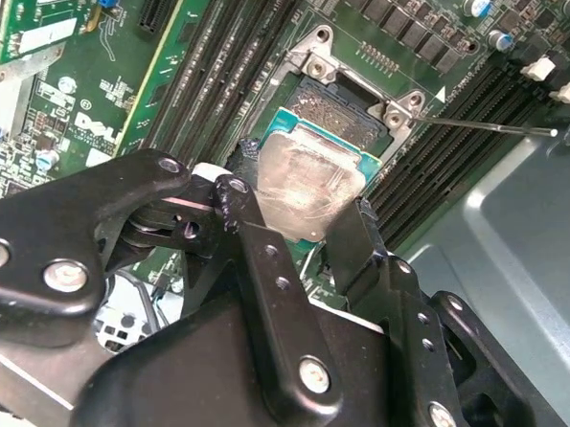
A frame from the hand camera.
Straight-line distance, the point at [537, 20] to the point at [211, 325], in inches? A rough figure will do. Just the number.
8
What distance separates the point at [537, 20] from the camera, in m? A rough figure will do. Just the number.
0.17
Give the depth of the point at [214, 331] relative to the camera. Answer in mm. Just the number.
67
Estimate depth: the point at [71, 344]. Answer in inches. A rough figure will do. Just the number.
2
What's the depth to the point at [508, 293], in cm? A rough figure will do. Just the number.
17
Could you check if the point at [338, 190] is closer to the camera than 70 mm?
No
